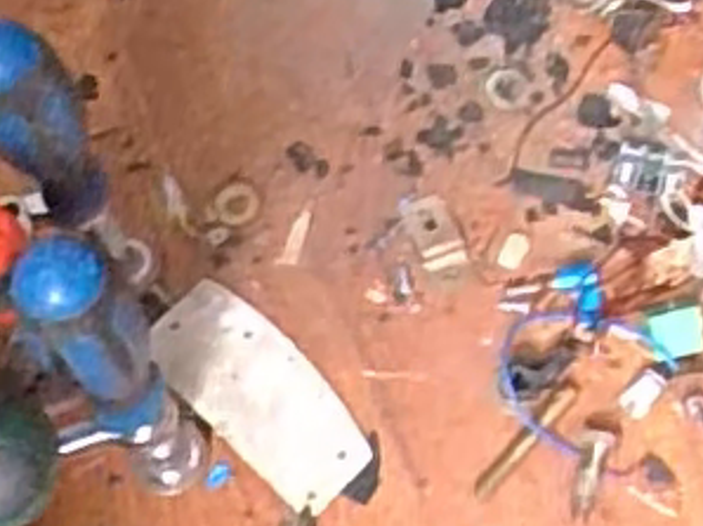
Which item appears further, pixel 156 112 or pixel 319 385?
pixel 156 112

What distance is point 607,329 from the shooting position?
1.775 feet

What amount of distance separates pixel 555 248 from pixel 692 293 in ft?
0.190

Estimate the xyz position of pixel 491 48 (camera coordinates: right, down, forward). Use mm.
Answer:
(62, -95, 604)

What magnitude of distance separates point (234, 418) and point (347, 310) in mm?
63

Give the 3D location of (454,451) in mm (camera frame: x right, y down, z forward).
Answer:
(39, 72, 527)

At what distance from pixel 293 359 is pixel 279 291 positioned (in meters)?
0.030

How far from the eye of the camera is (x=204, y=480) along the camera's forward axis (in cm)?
52.2

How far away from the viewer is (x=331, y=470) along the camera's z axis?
1.719 feet

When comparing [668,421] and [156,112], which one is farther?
[156,112]

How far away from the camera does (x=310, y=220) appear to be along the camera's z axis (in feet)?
1.877

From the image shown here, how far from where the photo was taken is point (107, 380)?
15.39 inches

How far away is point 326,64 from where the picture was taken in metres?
0.605

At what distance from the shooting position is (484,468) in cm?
52.4

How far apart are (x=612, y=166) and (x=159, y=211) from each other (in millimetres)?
191

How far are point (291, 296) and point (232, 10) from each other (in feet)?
0.476

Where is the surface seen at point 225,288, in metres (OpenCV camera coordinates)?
(-0.051, 0.010, 0.557)

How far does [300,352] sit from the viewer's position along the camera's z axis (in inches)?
21.58

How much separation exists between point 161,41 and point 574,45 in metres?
0.184

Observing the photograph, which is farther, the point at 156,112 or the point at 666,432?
the point at 156,112

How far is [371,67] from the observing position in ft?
1.972
